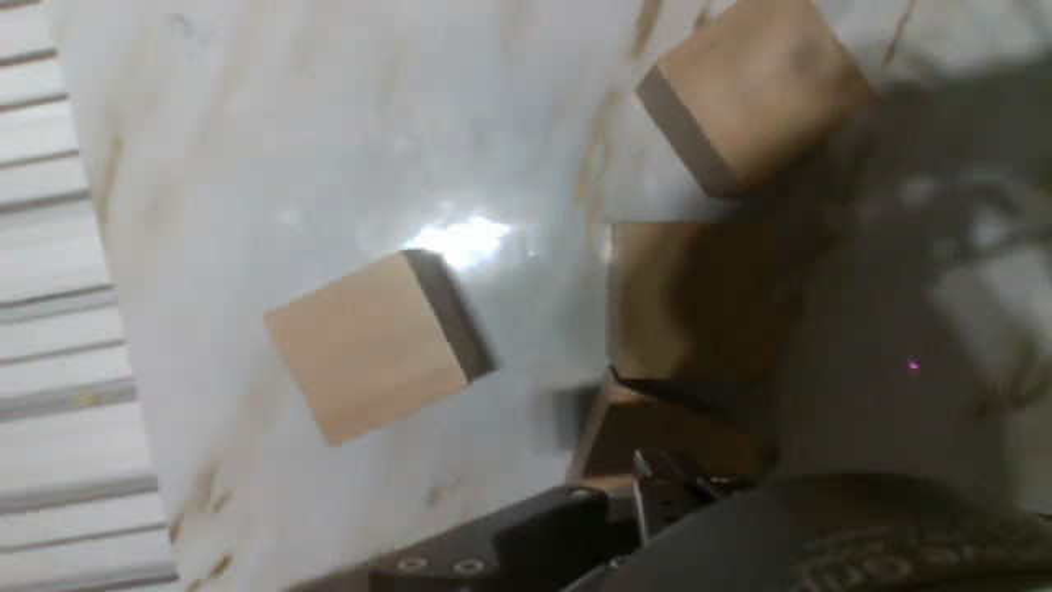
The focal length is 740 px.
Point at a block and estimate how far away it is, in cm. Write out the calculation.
Position in the image: (382, 347)
Edges: (347, 275), (411, 412)
Apparent span = √((411 - 347)² + (412 - 275)²) = 151 px
Physical span ≈ 5.8 cm
Distance = focal length × physical span / apparent span = 740 × 5.8 / 151 = 28.4 cm
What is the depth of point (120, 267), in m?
0.343
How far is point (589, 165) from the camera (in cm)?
33.8
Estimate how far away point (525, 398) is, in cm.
34.5
